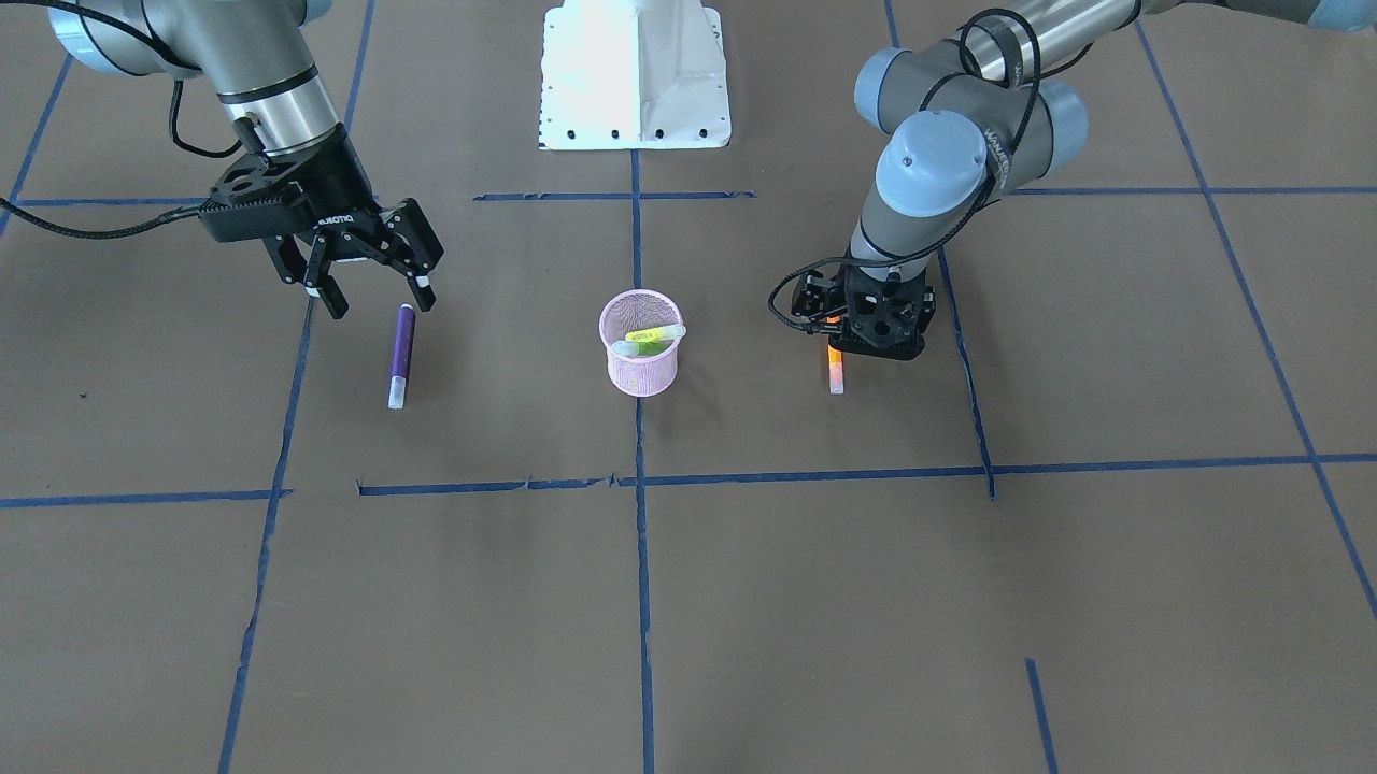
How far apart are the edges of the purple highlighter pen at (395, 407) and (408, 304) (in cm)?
13.2
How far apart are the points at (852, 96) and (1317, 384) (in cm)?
70.5
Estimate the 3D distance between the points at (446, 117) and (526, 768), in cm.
83.1
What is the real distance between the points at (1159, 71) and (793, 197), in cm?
62.7
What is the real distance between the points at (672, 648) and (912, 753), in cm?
25.5
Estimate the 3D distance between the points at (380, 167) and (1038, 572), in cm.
96.0
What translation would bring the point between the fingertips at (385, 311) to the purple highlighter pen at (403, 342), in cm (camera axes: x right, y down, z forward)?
-4.9, 1.8, 17.1
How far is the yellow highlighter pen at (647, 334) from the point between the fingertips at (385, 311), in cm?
27.5
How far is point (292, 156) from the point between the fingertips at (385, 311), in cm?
17.5
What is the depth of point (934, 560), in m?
0.812
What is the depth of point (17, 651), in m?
0.735
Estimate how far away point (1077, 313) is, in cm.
95.6
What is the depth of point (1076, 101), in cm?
61.9
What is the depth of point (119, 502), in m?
0.805
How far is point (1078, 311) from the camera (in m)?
0.958
